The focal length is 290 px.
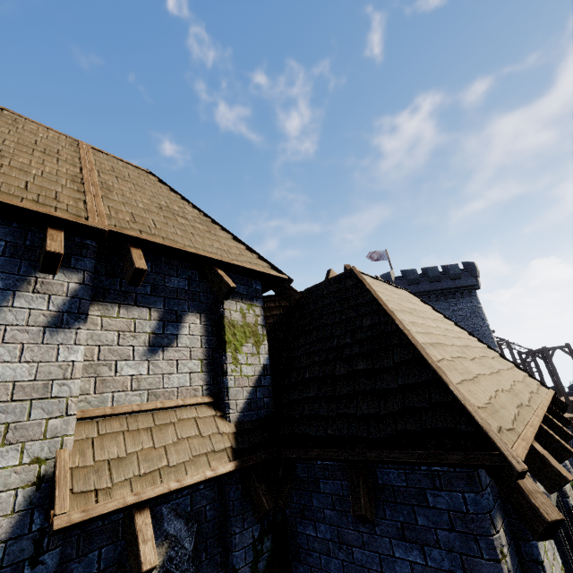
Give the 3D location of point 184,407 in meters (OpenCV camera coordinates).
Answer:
(-1.45, 1.73, 4.09)

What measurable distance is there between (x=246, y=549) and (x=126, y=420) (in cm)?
237

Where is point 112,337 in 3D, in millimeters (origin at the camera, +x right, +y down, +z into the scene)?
(-2269, 671, 3732)

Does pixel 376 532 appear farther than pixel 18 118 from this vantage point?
No

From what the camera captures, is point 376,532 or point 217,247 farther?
point 217,247

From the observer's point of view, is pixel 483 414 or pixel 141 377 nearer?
pixel 483 414

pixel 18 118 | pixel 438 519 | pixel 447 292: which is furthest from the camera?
pixel 447 292

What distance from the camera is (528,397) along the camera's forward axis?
4.99 metres

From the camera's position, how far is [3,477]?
2.54m

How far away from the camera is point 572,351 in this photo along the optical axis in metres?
33.4

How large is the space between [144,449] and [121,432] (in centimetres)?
34

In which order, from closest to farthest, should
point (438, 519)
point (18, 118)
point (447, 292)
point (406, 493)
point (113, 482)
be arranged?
point (113, 482) → point (438, 519) → point (406, 493) → point (18, 118) → point (447, 292)

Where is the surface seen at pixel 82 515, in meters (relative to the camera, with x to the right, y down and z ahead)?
(-1.82, 2.04, 2.56)

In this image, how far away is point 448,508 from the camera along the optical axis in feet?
10.3

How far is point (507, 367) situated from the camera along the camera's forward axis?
6562mm

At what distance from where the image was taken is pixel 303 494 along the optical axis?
14.6 ft

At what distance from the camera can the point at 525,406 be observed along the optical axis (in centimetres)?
443

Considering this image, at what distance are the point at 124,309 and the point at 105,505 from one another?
2.22 metres

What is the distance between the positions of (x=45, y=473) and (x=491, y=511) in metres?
4.51

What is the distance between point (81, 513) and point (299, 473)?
301 centimetres

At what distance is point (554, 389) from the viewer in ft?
120

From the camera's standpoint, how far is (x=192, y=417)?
4.03 meters

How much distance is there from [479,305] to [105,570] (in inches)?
1509
